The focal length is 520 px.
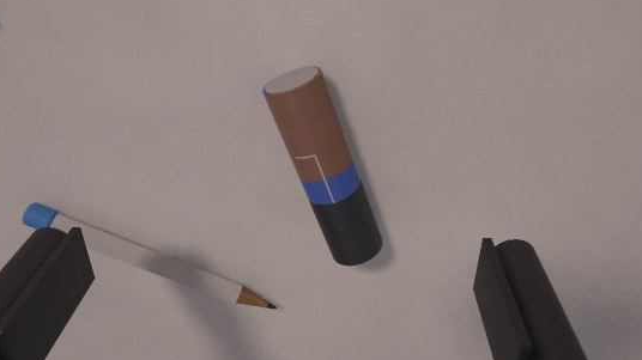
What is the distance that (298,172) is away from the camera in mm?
161

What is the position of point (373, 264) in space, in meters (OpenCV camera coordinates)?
(0.020, 0.032, 0.198)

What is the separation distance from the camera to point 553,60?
153 mm

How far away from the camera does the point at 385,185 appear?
17.9cm

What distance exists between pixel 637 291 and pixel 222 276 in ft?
0.520

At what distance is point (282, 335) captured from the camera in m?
0.220

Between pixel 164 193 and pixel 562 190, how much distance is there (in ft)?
0.451

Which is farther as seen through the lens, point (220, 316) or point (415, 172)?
point (220, 316)

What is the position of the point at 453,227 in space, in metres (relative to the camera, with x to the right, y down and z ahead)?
(0.047, 0.017, 0.187)

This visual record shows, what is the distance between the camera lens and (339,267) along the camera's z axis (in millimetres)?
199

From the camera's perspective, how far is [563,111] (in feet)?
0.530

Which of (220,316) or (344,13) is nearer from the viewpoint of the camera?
(344,13)

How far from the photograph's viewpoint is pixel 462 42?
15.2 cm

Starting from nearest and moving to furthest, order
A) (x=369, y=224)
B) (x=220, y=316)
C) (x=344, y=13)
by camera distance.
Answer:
(x=344, y=13) < (x=369, y=224) < (x=220, y=316)

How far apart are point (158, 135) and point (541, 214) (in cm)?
13.4

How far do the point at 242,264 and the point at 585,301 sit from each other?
0.437 ft

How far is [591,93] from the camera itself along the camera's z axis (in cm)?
15.8
